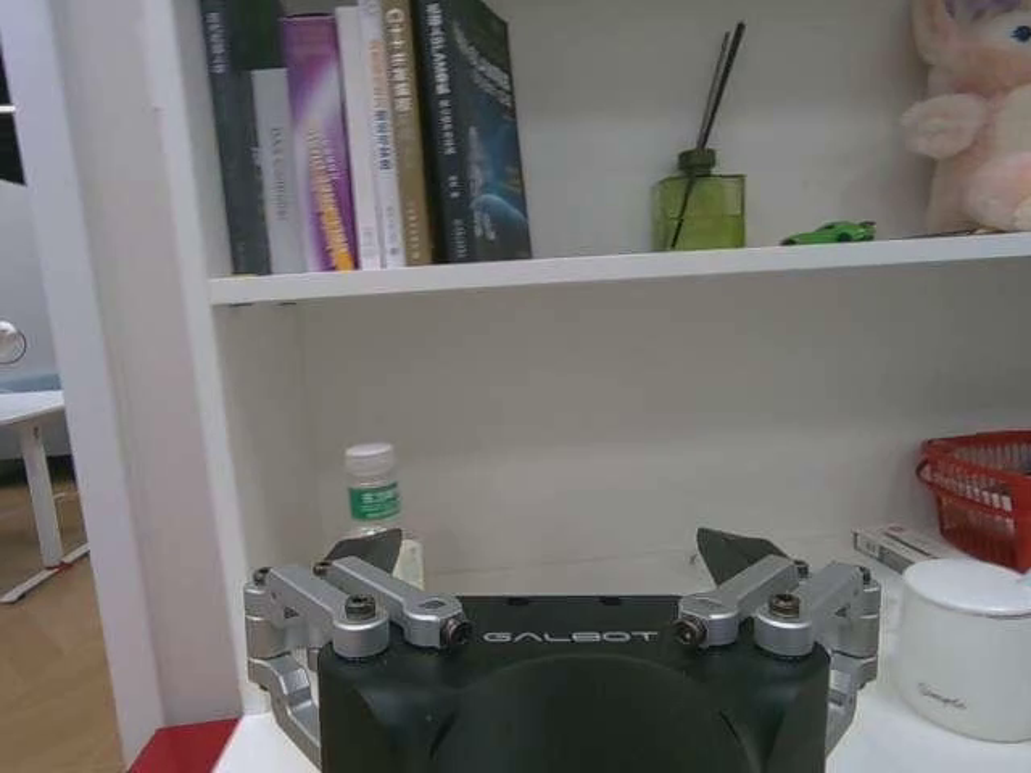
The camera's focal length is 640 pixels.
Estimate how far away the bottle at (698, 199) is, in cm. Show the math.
Real size ≈ 9.7 cm
Edge pixels: (654, 199), (745, 199)
Apparent size = 745 - 654 = 91 px
Distance from the camera = focal length · real size / apparent size = 640 · 9.7 / 91 = 68.2 cm
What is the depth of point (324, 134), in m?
0.507
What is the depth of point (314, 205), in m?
0.516
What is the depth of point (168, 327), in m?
0.691
